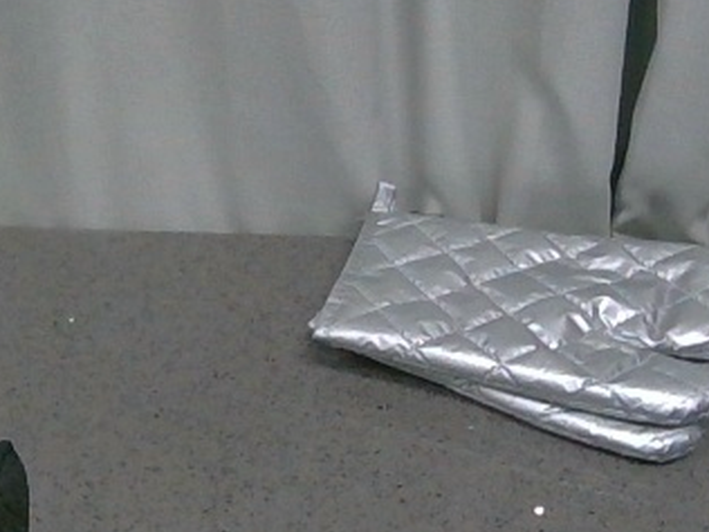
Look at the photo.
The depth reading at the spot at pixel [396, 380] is 0.523 meters.
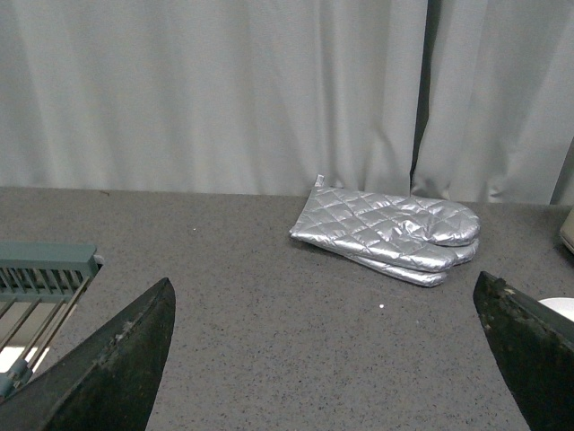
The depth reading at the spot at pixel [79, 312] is 0.426 meters.
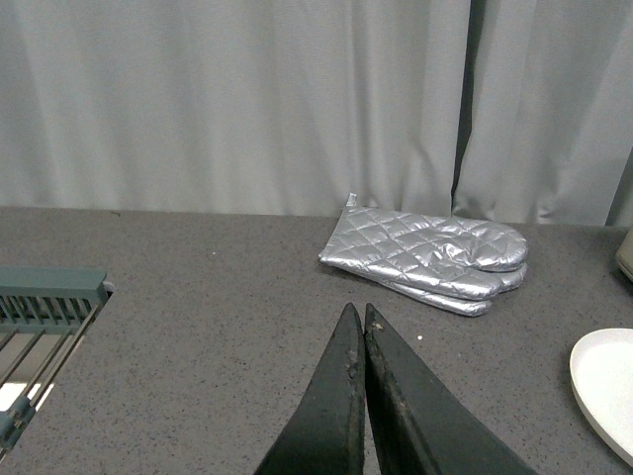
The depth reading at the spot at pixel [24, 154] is 0.618 meters.
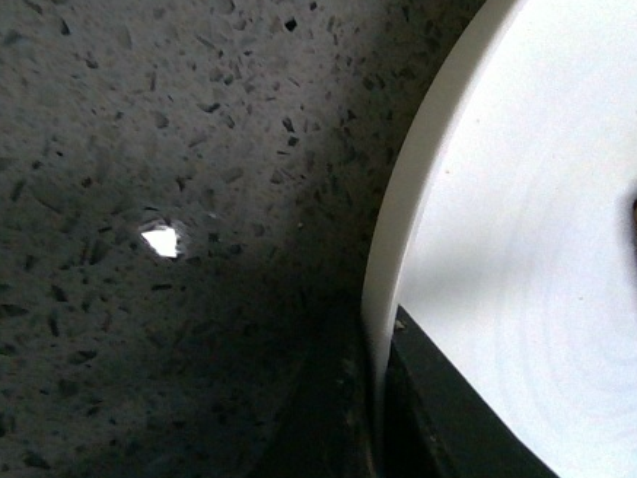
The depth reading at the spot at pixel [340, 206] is 0.103 meters.
